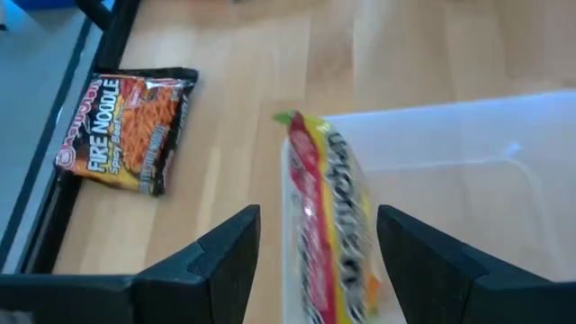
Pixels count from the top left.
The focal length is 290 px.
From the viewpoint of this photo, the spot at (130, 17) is 387mm away.
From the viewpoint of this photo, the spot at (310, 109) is 291mm away.
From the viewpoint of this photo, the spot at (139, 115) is 287mm away.
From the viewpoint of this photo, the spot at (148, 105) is 292mm away.
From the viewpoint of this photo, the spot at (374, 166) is 258mm away.
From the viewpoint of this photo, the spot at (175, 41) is 361mm away.
